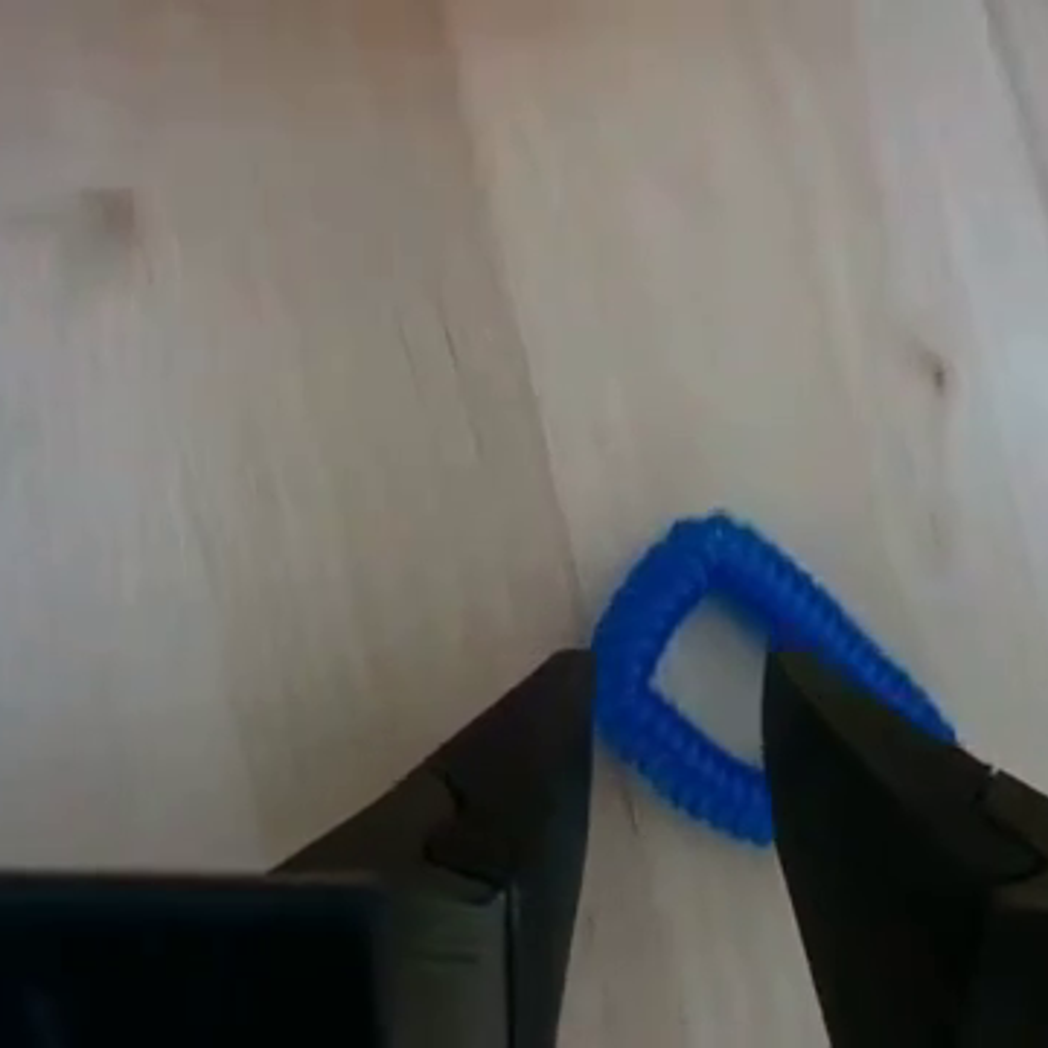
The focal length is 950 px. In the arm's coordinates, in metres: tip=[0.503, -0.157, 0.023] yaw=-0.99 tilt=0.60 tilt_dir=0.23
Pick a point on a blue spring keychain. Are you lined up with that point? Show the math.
Blue spring keychain: pixel (737, 679)
Spot straight below the gripper: (650, 703)
Error right in the image ≈ 0.014 m
Error up in the image ≈ 0.004 m
Image right, in the arm's axes = (cos(yaw), sin(yaw)) = (cos(-0.99), sin(-0.99)) = (0.549, -0.836)
Image up, in the arm's axes = (-sin(yaw), cos(yaw)) = (0.836, 0.549)
Move = error right · image right + error up · image up = 0.014 · (0.549, -0.836) + 0.004 · (0.836, 0.549) = (0.011, -0.010) m
New position = tip + move = (0.503, -0.157) + (0.011, -0.010) = (0.514, -0.167) m
Length of the move = √(0.011² + (-0.010)²) = 0.015 m
Lined up (within 0.02 m)? 0.015 < 0.02, so yes
